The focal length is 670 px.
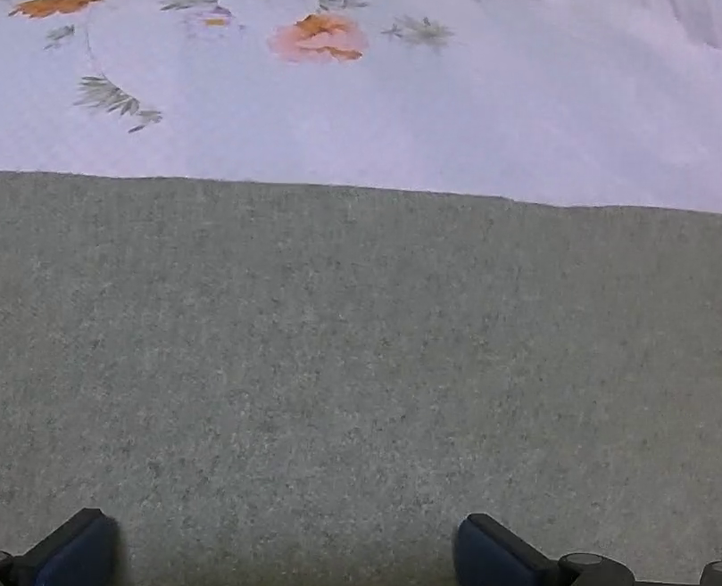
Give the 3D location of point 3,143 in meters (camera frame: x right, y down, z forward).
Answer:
(-0.157, -0.071, 0.263)

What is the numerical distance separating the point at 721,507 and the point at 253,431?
14.5 cm

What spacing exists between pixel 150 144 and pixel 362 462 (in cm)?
17.4

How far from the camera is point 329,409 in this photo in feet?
0.590

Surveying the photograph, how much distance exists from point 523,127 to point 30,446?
27.4 centimetres

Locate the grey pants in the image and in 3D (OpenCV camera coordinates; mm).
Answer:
(251, 328), at (-32, 10, 194)

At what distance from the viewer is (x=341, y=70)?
0.348 meters

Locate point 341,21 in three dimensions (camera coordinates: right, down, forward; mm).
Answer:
(-9, -171, 397)

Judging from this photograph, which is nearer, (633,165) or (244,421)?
(244,421)

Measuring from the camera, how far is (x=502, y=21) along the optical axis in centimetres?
43.7

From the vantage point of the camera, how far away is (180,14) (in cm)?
37.9

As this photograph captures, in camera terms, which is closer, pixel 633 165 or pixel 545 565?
pixel 545 565

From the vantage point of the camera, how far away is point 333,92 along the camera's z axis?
0.329m

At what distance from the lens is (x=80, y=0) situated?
38.5cm

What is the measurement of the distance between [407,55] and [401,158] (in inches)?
4.43

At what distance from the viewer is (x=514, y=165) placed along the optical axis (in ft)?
0.994

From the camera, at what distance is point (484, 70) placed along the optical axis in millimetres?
374

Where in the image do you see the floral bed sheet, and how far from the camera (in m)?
(376, 87), 0.339 m

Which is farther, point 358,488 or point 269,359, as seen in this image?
point 269,359
